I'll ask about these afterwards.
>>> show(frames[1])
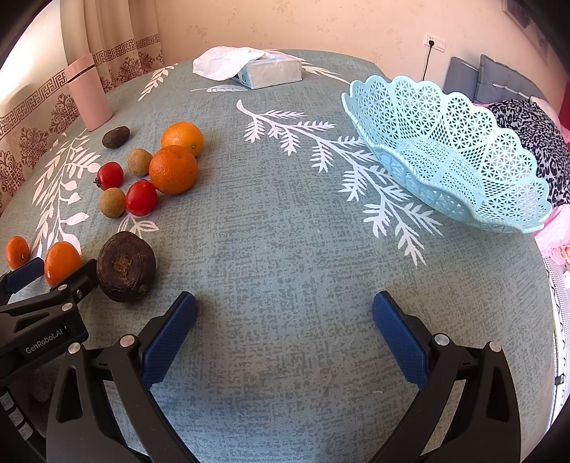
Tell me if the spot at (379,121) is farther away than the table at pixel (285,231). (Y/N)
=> Y
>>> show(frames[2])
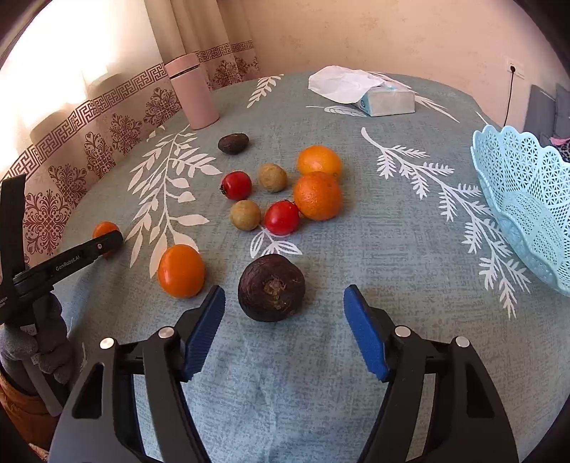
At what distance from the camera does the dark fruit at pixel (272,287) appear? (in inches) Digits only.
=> 4.9
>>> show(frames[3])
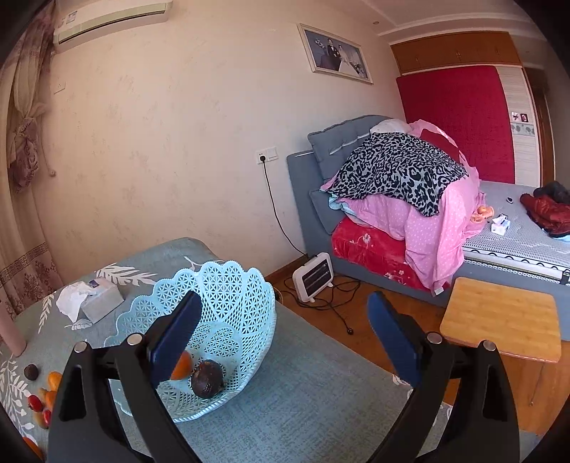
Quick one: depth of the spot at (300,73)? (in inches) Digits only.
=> 59.7
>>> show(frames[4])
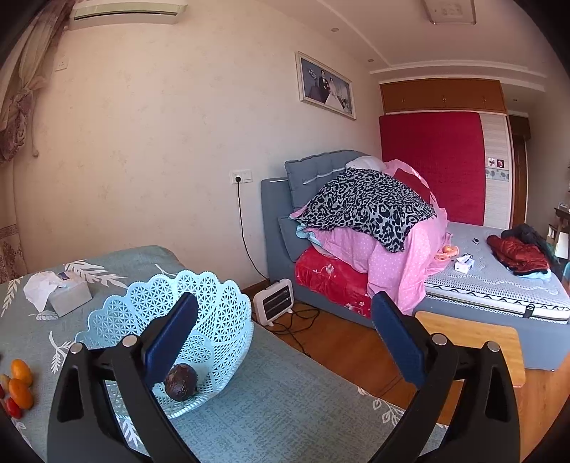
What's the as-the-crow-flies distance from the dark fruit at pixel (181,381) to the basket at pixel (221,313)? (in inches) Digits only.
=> 4.2
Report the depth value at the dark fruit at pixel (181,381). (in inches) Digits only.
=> 5.6
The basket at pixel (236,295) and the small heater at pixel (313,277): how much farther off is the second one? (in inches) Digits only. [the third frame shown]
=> 43.7
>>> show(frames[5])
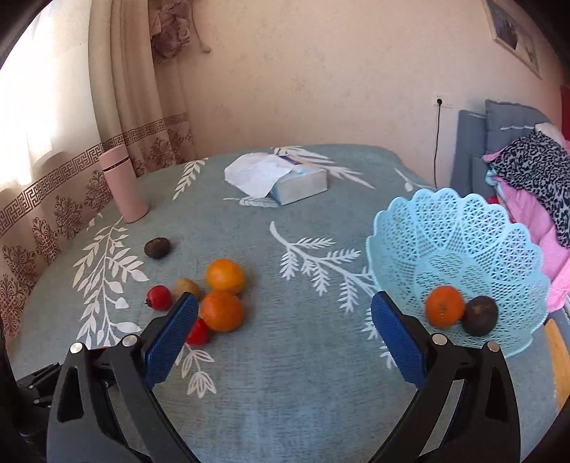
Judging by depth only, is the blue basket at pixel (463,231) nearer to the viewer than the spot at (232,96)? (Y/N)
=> Y
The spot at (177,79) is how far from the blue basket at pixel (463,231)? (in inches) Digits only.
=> 50.8
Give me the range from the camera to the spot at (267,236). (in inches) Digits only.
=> 11.6
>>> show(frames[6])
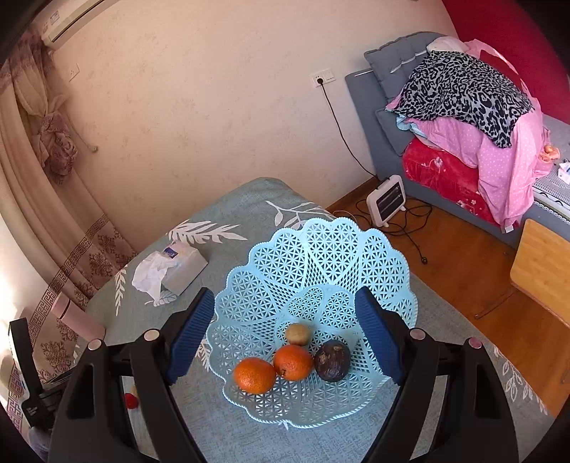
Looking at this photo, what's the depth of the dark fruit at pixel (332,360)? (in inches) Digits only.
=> 6.3
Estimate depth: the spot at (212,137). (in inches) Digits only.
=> 42.2
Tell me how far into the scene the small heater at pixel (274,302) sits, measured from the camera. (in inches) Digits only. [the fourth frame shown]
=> 53.4
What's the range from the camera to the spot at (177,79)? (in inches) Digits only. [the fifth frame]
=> 33.2
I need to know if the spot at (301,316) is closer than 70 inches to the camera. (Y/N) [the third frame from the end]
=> Y
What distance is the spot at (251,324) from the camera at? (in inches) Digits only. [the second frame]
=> 5.3
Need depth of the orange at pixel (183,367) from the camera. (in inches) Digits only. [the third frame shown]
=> 6.8
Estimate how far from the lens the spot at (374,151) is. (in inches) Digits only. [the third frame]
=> 52.5
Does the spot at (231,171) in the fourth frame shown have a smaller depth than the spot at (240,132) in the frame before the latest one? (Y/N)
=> N
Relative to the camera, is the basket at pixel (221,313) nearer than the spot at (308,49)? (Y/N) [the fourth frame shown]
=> Y
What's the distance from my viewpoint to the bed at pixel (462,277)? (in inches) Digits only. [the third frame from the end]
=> 34.1
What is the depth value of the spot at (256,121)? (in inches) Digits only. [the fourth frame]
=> 59.4
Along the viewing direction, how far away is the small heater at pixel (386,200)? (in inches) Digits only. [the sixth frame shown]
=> 47.9
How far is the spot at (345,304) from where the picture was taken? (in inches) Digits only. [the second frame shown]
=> 4.4
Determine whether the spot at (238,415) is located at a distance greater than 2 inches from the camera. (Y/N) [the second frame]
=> Y
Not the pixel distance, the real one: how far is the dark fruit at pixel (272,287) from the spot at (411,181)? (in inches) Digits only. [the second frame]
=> 6.6
